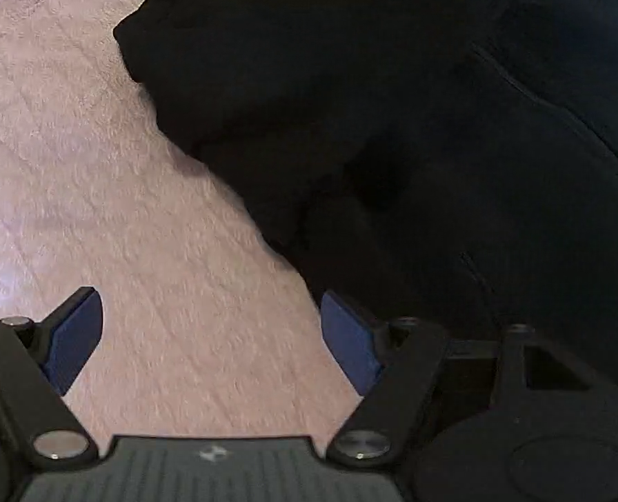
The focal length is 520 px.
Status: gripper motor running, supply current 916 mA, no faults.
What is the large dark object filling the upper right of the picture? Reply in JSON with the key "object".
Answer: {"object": "black garment"}
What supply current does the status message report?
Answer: 916 mA
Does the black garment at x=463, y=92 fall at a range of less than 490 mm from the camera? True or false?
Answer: True.
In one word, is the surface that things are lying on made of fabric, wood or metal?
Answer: Fabric
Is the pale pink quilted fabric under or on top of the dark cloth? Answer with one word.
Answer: Under
